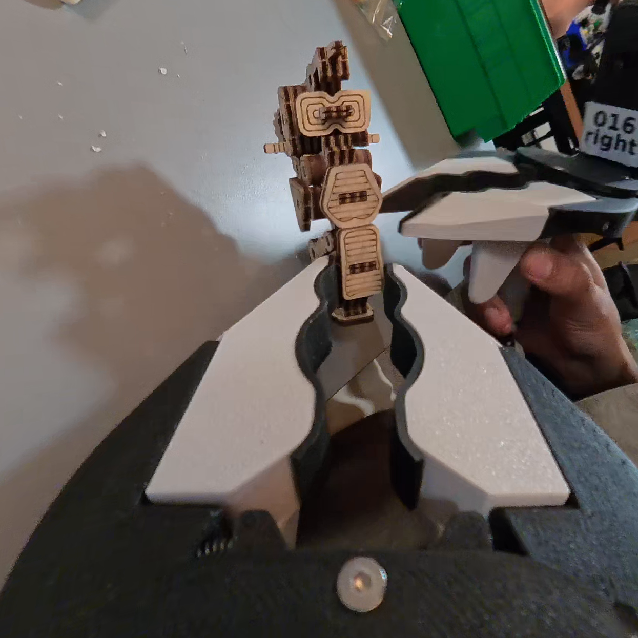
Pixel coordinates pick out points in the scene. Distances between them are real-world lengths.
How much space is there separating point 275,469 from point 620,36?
25.8 centimetres

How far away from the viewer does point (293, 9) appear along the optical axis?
0.746 ft

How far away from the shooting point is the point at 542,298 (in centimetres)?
24.1

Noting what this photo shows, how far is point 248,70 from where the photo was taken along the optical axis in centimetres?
18.5

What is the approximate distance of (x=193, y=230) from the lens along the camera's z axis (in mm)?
143

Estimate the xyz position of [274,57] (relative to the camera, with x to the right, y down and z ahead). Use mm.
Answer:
(-20, -129, 202)

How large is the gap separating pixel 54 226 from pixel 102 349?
3.3 centimetres

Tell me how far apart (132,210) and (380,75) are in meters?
0.24

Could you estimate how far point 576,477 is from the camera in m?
0.06

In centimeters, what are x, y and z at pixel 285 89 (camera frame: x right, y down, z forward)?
(-1.0, -7.2, 12.8)

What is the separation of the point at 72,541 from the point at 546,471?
2.82 inches

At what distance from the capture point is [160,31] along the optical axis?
0.505 feet

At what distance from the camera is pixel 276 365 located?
0.297ft

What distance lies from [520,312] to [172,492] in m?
0.24

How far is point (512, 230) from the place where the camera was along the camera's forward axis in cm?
16.5

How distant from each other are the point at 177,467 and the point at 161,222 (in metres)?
0.09

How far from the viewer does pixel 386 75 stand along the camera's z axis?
305 mm

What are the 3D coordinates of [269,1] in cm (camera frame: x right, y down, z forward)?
(-2.4, -16.5, 21.1)
